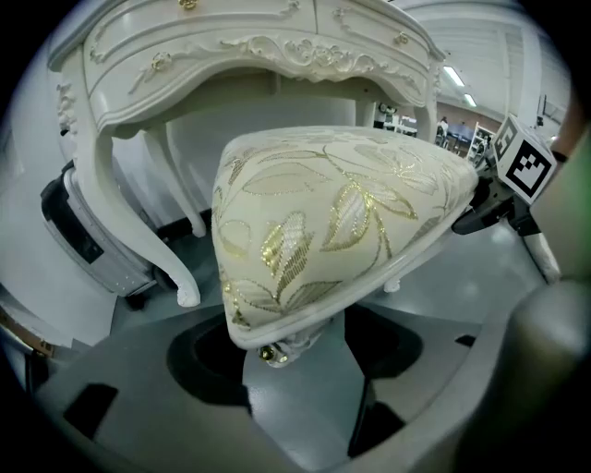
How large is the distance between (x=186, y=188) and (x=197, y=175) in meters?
0.084

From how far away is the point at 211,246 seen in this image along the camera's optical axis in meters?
0.588

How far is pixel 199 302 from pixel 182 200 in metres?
0.407

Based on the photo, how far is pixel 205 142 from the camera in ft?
1.482

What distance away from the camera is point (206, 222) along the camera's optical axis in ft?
2.139

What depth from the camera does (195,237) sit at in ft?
2.046

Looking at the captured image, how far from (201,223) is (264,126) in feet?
1.745

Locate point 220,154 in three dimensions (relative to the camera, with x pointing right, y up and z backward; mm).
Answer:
(-334, 344, -510)

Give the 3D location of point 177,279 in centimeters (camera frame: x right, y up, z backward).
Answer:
(-35.8, -13.6, -33.0)

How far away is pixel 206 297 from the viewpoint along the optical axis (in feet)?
1.391

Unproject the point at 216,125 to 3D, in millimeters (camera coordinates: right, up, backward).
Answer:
(-324, 437, -426)

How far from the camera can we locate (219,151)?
499 mm

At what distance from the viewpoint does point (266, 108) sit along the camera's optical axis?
17.81 inches

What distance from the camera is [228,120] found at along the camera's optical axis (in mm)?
432

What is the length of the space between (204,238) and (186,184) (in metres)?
0.274

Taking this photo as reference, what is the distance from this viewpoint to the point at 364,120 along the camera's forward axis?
539 millimetres
